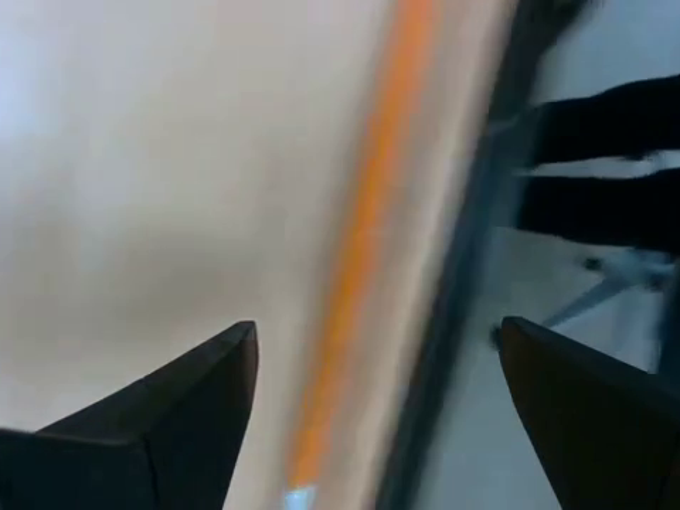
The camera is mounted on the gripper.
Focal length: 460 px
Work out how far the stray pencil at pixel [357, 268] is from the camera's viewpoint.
Somewhere near 13.2 cm.

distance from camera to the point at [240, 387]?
9.2 cm.

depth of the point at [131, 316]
Approximately 11.3 cm.

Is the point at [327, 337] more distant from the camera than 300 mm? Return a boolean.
false

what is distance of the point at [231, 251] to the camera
11.9 cm or so.

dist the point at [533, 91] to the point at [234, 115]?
Straight line: 8.9 cm.

